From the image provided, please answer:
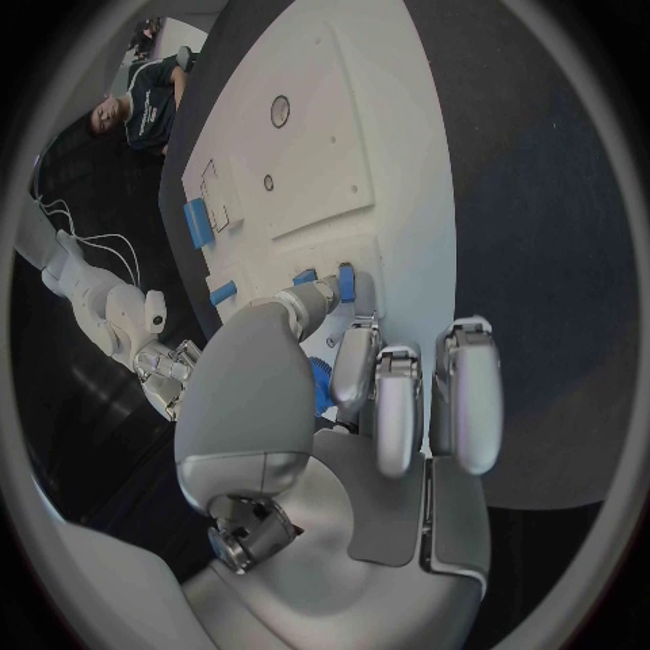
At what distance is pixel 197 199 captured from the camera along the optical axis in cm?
21.2

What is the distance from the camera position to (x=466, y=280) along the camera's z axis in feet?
0.325

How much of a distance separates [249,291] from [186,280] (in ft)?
1.308

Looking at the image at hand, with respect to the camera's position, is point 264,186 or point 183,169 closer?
point 264,186

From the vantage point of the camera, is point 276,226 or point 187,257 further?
point 187,257

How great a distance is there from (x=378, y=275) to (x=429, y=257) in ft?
0.126

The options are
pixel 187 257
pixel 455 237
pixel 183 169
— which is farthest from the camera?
pixel 187 257

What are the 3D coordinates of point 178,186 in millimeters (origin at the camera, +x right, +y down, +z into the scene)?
(-321, -242, 274)

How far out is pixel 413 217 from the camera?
0.333 feet

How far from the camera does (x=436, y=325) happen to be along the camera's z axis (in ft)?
0.403

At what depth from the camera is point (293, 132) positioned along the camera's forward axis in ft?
0.362

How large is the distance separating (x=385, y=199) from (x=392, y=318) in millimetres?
73

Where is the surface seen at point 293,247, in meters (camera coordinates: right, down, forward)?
(-0.032, -0.060, 0.167)

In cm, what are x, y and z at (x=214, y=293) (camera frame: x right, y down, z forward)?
(-15.4, -3.6, 22.5)

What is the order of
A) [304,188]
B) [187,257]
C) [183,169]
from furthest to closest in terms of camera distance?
[187,257]
[183,169]
[304,188]

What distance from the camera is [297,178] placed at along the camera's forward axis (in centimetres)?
12.7

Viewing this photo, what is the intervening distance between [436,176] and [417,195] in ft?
0.051

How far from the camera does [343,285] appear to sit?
0.434 feet

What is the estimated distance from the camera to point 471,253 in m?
0.091

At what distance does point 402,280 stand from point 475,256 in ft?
0.174

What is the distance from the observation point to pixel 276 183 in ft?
0.458

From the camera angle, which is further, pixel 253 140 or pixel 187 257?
pixel 187 257

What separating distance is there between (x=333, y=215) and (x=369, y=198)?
0.034 m
